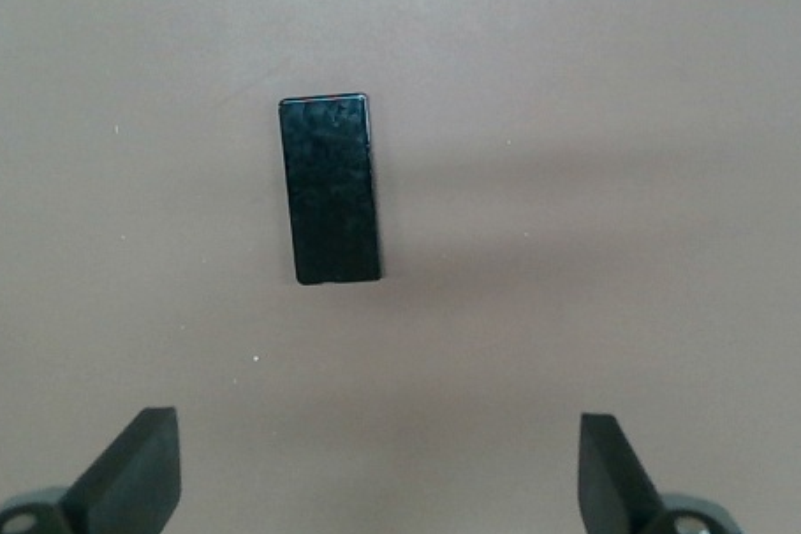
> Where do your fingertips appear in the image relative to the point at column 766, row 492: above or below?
above
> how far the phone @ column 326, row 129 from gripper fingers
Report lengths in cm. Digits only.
41.3
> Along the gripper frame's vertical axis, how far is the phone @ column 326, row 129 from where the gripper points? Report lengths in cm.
5.5 up
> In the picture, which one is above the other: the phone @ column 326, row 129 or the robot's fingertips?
the phone @ column 326, row 129
